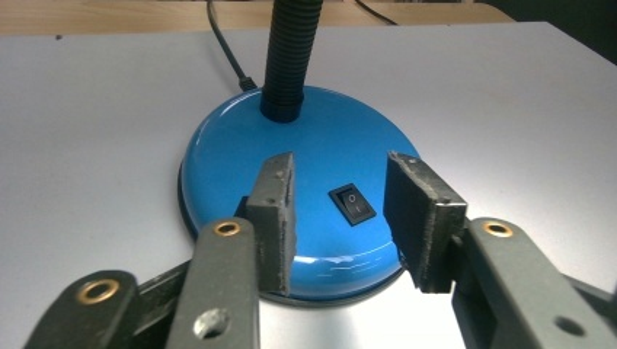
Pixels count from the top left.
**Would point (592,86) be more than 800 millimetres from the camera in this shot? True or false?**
False.

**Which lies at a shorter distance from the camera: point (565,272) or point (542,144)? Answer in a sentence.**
From the camera's viewpoint, the closer of point (565,272) and point (542,144) is point (565,272).

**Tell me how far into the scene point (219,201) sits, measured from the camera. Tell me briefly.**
The depth at point (219,201) is 145 millimetres.

